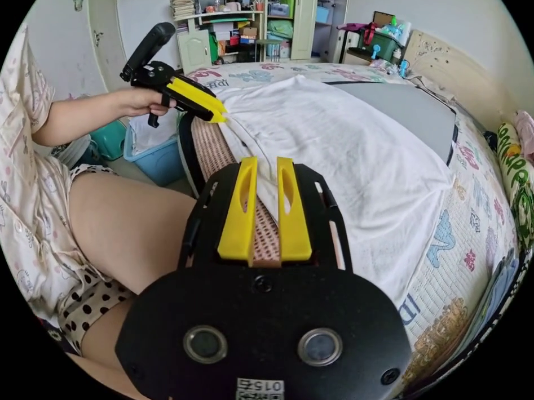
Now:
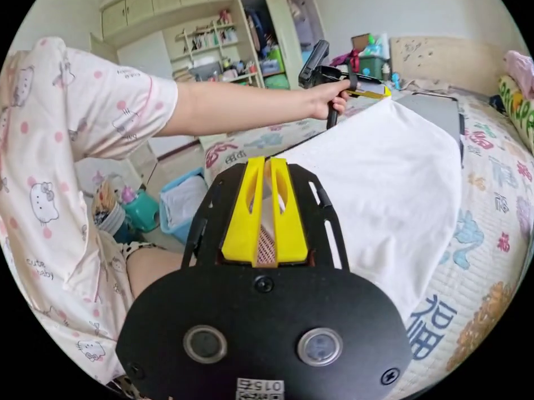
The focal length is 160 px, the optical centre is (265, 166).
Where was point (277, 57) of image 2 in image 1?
[289, 3]
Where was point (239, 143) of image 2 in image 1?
[224, 72]
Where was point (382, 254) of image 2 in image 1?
[358, 207]
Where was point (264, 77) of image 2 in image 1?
[269, 18]
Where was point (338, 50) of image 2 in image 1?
[356, 18]
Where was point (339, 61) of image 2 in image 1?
[353, 27]
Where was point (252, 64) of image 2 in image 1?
[260, 2]
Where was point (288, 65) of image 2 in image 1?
[299, 14]
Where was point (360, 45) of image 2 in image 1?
[380, 22]
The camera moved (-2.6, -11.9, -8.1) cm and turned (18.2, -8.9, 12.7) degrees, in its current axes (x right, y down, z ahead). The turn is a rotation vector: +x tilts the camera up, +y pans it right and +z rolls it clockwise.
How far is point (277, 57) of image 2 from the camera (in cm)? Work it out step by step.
Same point in image 1: (289, 3)
Lens distortion: too large to triangulate
Depth ≈ 510.2 cm
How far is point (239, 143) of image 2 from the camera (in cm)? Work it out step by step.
Same point in image 1: (224, 72)
Lens distortion: too large to triangulate
Depth ≈ 175.3 cm
